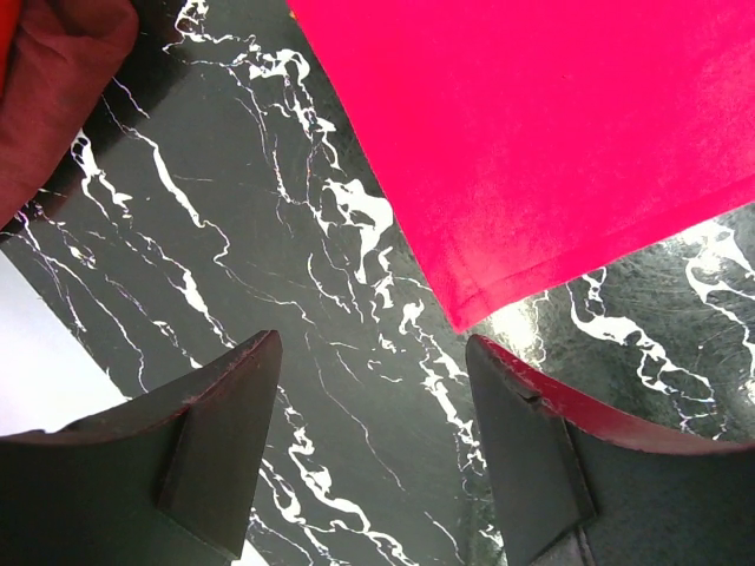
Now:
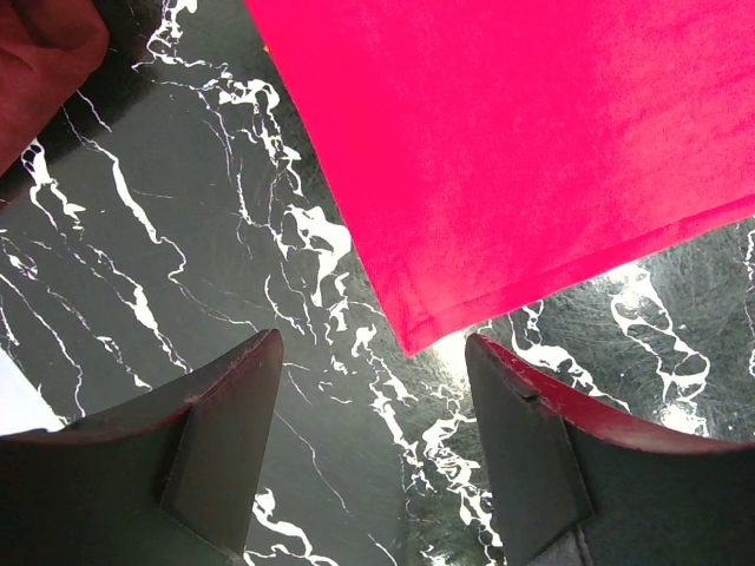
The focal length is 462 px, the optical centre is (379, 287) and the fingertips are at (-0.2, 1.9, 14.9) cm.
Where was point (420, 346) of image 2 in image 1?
[470, 321]
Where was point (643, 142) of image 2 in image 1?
[725, 76]
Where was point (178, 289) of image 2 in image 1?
[224, 272]
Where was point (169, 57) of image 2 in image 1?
[197, 34]
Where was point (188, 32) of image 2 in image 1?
[213, 6]
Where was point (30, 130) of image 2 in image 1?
[73, 122]
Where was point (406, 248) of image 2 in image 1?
[451, 218]
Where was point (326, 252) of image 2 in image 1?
[367, 227]
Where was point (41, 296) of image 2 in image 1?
[101, 284]
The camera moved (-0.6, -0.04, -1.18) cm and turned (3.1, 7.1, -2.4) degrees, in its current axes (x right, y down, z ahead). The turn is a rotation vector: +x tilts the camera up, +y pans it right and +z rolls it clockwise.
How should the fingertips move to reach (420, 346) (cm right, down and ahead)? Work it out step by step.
Same point in image 1: (470, 321)
Lens distortion: small, but the point shifts too little to triangulate reliably
Depth: about 26.5 cm
Right of the camera = (x - centre x) * depth / focal length = (420 - 379) * 26.5 / 462 = 2.4 cm
Down from the camera = (y - centre y) * depth / focal length = (346 - 287) * 26.5 / 462 = 3.4 cm
Offset = (right, down, depth) - fingertips = (2.4, 3.4, 26.5) - (-0.2, 1.9, 14.9) = (2.6, 1.5, 11.6) cm
Between the fingers? no
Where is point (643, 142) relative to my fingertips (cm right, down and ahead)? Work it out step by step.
Same point in image 1: (725, 76)
Lens distortion: small
Corrected for the turn = (725, 76) rotated by (-3.1, -7.1, 2.4) degrees = (644, 133)
Parallax in y = 133 - 142 = -9 px, too small to triangulate
Depth: about 21.4 cm
Right of the camera: about 12.4 cm
Down from the camera: about -6.8 cm
Offset = (right, down, depth) - fingertips = (12.4, -6.8, 21.4) - (-0.2, 1.9, 14.9) = (12.6, -8.7, 6.5) cm
Between the fingers? no
